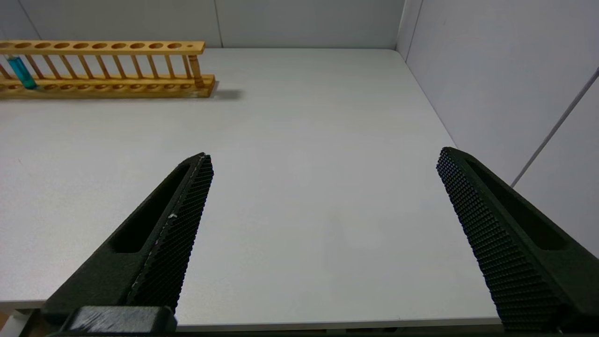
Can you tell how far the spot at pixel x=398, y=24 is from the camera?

72.8 cm

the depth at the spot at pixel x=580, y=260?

7.2 cm

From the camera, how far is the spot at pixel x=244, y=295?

25.6 cm

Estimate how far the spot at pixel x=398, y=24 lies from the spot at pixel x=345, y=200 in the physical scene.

55.4 cm

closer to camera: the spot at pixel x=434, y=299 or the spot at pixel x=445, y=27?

the spot at pixel x=434, y=299

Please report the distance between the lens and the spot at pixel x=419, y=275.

30.2 cm

